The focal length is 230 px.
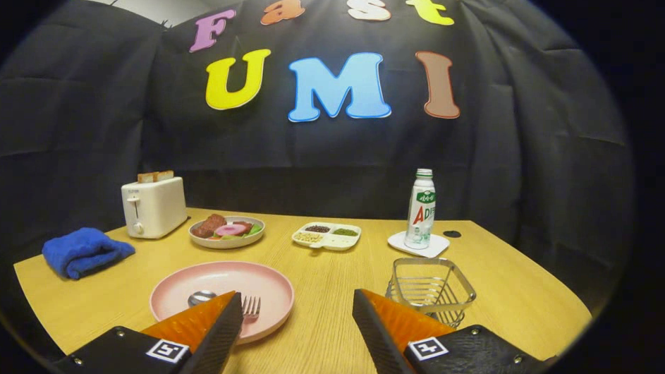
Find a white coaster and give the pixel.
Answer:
(434, 247)

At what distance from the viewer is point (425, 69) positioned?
0.664 meters

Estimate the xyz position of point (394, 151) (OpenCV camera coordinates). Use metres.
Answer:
(0.203, -0.133, 0.725)

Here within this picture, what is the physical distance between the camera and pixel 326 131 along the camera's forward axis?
747 millimetres

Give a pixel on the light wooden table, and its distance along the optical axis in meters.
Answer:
[309,356], 0.183 meters

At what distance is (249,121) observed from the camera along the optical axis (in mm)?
779

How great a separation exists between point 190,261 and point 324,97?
2.238ft

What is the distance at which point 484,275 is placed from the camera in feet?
1.119

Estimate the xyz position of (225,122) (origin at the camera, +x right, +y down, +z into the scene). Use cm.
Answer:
(-40.2, -29.4, 79.2)

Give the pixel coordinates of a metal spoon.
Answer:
(201, 297)

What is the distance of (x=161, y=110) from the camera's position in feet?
2.689

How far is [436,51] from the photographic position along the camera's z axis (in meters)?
0.646

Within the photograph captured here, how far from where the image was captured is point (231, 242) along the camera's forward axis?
1.548ft

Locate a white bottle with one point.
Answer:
(421, 208)

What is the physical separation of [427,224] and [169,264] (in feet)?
1.815

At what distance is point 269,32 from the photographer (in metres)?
0.732

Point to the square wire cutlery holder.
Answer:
[432,285]

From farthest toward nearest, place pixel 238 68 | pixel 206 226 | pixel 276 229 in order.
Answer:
pixel 238 68
pixel 276 229
pixel 206 226

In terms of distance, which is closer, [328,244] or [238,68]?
[328,244]

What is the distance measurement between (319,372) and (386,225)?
0.565 metres

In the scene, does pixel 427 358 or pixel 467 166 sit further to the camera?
pixel 467 166

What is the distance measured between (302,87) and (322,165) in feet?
1.064

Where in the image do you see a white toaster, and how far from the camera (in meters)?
[152, 206], 0.457 meters
